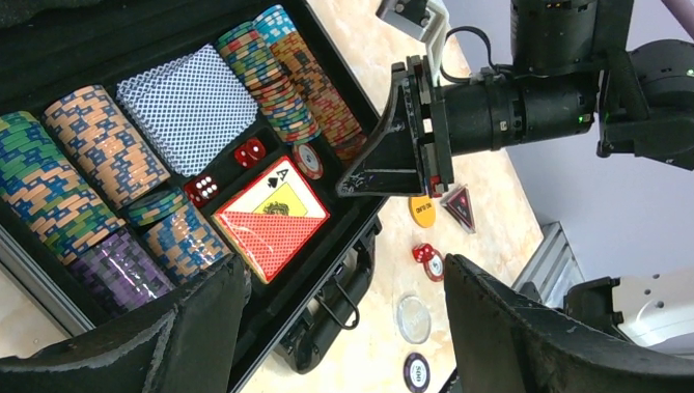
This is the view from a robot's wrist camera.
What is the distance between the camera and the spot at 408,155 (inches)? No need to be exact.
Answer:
14 inches, roughly.
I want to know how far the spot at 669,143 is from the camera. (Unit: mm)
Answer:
About 300 millimetres.
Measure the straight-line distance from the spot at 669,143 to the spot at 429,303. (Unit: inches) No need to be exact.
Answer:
Estimated: 11 inches.
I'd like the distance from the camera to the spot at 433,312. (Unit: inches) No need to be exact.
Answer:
Its depth is about 20 inches.
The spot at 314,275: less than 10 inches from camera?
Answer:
no
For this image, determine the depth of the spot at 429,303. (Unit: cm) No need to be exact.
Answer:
Depth: 50 centimetres.
